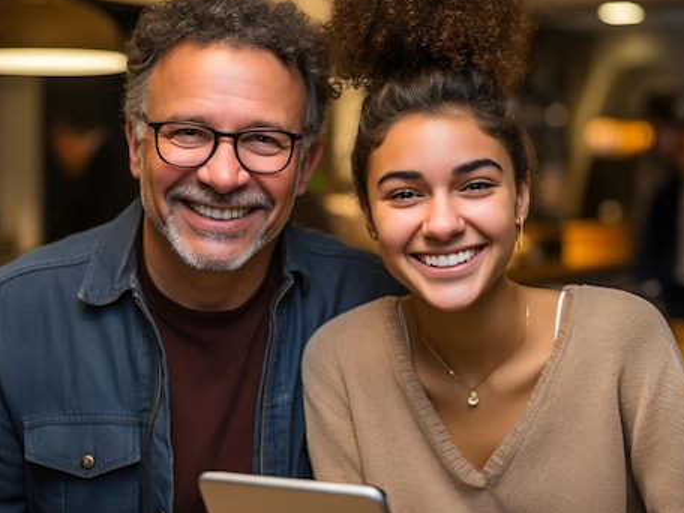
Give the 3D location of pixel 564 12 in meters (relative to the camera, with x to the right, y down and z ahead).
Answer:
(1.41, -1.55, 7.33)

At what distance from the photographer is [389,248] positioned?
1.67m

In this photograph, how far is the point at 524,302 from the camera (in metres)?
1.77

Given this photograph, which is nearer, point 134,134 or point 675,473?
point 675,473

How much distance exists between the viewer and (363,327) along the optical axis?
1869 mm

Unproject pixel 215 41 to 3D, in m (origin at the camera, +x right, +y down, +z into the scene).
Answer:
(-0.20, -0.35, 1.87)

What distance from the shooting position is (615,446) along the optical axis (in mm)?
1642

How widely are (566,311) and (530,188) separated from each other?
0.20 metres

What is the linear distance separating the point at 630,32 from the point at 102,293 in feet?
31.6

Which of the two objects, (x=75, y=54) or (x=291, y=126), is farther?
(x=75, y=54)

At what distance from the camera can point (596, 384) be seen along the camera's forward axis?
65.1 inches

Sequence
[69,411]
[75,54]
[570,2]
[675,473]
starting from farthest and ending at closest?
[570,2] → [75,54] → [69,411] → [675,473]

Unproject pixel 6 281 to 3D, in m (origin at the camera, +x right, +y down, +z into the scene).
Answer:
(-0.56, 0.04, 1.93)

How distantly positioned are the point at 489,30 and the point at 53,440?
935 millimetres

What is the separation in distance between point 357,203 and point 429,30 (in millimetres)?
312

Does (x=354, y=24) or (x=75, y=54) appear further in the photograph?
(x=75, y=54)

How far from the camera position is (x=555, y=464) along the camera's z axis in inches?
65.4

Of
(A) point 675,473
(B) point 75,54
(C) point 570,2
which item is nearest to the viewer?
(A) point 675,473

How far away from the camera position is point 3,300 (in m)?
1.91

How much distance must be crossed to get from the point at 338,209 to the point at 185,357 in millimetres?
2488

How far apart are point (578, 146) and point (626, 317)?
31.1 feet

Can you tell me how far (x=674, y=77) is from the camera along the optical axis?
10567 mm

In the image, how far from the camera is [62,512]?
6.13 feet
